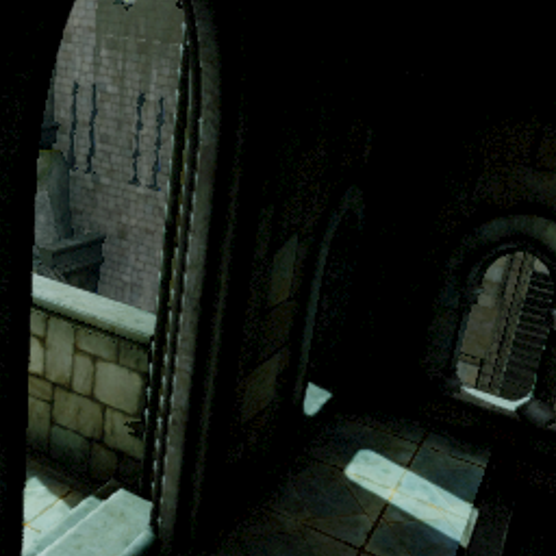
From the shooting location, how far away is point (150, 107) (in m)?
26.0

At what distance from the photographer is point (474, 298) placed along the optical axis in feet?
23.6

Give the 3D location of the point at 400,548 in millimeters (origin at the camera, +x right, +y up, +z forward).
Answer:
(935, -2104, 5575)

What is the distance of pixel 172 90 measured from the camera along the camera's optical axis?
1000 inches

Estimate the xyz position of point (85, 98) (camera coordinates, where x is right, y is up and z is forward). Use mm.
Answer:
(-7754, 7213, 27099)

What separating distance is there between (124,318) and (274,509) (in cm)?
203

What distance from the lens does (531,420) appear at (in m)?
7.13

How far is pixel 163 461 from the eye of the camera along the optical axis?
4.99m

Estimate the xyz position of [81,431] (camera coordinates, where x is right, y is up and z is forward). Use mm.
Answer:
(-1784, -1363, 6142)

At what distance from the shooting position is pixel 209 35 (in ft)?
12.4

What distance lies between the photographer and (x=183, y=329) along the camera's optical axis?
4.51 meters

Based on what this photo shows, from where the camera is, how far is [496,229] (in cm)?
687

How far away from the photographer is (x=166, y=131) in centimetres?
2592
